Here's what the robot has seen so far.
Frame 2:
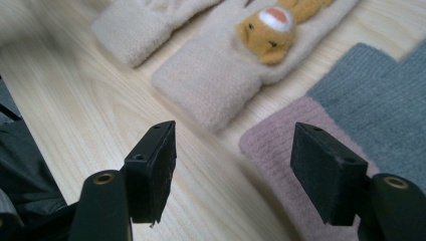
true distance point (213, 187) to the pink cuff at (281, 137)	5.2 centimetres
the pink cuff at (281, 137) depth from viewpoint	12.2 centimetres
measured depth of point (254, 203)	12.9 centimetres
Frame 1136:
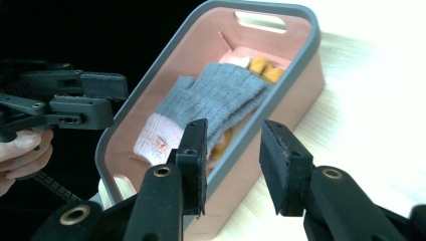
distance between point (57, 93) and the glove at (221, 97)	16.0 centimetres
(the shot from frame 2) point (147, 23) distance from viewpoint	19.3 centimetres
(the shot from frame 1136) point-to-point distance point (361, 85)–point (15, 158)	34.2 centimetres
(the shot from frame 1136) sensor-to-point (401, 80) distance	20.8 centimetres
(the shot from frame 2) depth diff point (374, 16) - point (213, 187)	2.9 centimetres
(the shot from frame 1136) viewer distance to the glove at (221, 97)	24.0 centimetres
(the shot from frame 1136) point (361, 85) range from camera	22.7 centimetres
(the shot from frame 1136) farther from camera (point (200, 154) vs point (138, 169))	point (138, 169)
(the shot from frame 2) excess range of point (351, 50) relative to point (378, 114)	2.8 centimetres
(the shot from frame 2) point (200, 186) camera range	14.0 centimetres
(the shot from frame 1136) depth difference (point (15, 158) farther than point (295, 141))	11.5 centimetres
